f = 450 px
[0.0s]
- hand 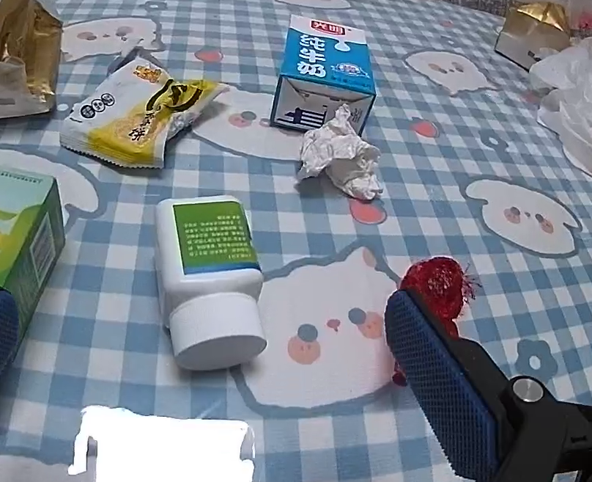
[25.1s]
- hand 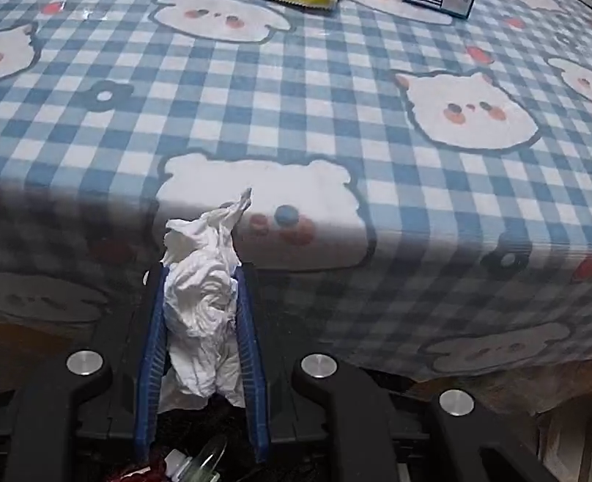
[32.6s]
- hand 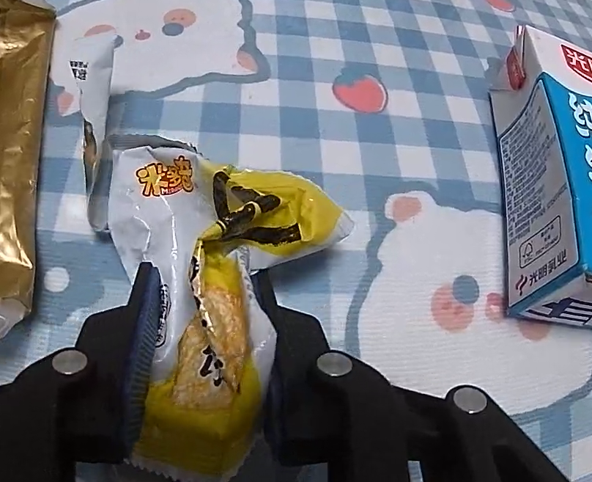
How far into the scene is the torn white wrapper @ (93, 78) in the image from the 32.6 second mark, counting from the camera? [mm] The camera is separated from the torn white wrapper @ (93, 78) in the image from the 32.6 second mark by 133 millimeters.
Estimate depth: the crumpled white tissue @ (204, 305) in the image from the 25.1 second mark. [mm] Along the camera's viewing axis, the crumpled white tissue @ (204, 305) in the image from the 25.1 second mark is 110 millimeters out.
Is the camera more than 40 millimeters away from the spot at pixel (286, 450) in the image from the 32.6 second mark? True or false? true
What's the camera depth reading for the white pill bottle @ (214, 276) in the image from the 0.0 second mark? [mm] The image puts the white pill bottle @ (214, 276) in the image from the 0.0 second mark at a depth of 172 millimeters.
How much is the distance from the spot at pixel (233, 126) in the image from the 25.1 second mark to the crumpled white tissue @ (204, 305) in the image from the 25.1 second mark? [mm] The distance from the spot at pixel (233, 126) in the image from the 25.1 second mark to the crumpled white tissue @ (204, 305) in the image from the 25.1 second mark is 140 millimeters.
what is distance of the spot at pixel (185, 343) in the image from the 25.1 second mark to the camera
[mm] The spot at pixel (185, 343) in the image from the 25.1 second mark lies at roughly 108 millimeters from the camera.
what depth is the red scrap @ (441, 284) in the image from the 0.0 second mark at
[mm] The depth of the red scrap @ (441, 284) in the image from the 0.0 second mark is 215 millimeters.
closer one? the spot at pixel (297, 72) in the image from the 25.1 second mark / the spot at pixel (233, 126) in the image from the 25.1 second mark From the camera's viewpoint, the closer of the spot at pixel (297, 72) in the image from the 25.1 second mark and the spot at pixel (233, 126) in the image from the 25.1 second mark is the spot at pixel (233, 126) in the image from the 25.1 second mark.
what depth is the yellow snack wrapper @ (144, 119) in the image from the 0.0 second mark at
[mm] The yellow snack wrapper @ (144, 119) in the image from the 0.0 second mark has a depth from the camera of 262 millimeters.
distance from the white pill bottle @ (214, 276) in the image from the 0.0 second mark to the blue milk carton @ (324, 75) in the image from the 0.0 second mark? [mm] The real-world distance between the white pill bottle @ (214, 276) in the image from the 0.0 second mark and the blue milk carton @ (324, 75) in the image from the 0.0 second mark is approximately 171 millimeters.
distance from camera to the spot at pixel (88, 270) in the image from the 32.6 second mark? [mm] Measured from the camera, the spot at pixel (88, 270) in the image from the 32.6 second mark is 129 millimeters away.
